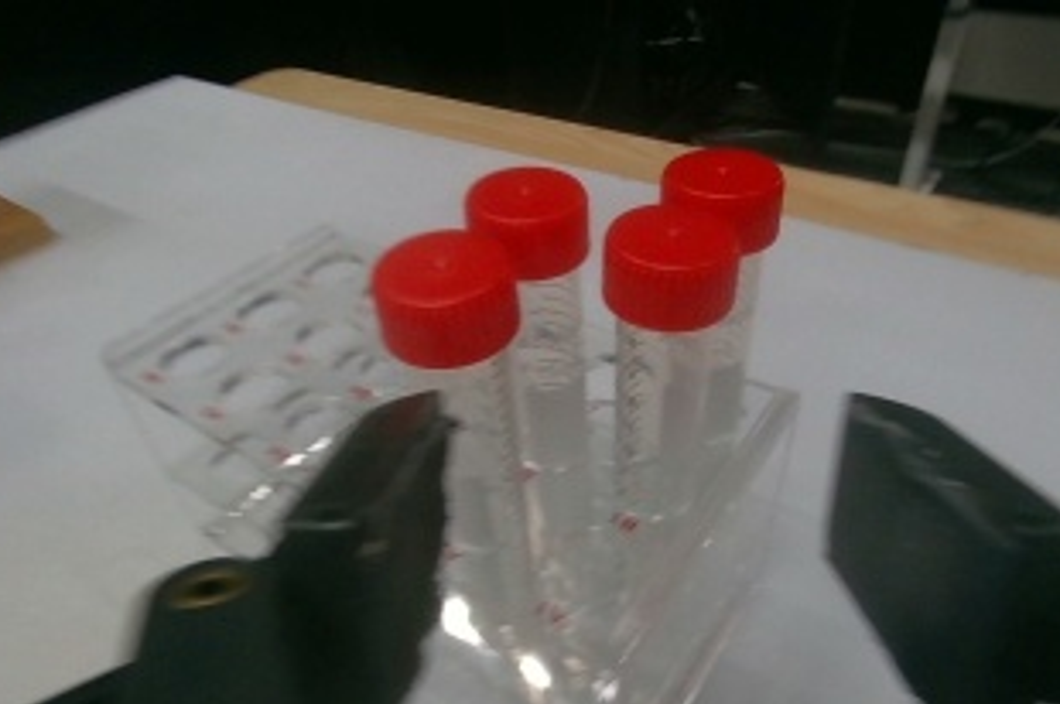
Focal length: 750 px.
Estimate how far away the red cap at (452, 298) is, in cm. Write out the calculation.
True span ≈ 1.9 cm
Edges: (377, 313), (514, 286)
Apparent span = √((514 − 377)² + (313 − 286)²) = 140 px
Depth = focal length × true span ÷ apparent span = 750 × 1.9 ÷ 140 = 10.2 cm
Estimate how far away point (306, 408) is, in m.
0.172
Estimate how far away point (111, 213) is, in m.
0.408
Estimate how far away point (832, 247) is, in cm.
34.5
